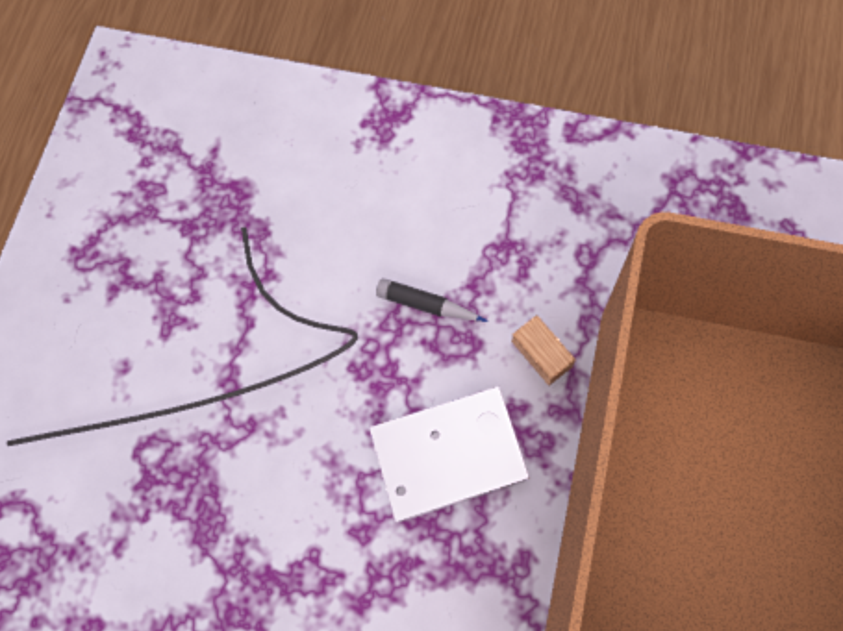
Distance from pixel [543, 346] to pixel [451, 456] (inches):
4.4 inches
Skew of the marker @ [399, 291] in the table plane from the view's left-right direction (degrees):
20°
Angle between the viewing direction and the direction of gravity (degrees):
18°
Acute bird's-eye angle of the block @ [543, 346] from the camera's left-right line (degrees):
53°
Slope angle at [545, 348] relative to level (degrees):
0°
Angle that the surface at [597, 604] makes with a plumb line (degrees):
90°
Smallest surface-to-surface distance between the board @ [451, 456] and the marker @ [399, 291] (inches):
2.2 inches
